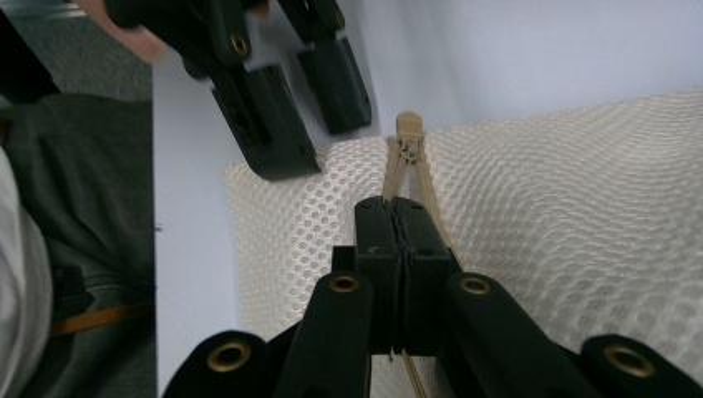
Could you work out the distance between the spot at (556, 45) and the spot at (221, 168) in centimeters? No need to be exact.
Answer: 19 centimetres
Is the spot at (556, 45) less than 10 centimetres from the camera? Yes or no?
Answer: No
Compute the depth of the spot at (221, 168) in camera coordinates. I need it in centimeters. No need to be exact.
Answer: 18 centimetres
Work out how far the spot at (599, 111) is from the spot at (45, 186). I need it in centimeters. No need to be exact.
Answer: 37 centimetres
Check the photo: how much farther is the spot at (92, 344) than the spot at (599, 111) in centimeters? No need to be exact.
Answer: 7 centimetres
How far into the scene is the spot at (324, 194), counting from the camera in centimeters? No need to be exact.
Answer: 14 centimetres
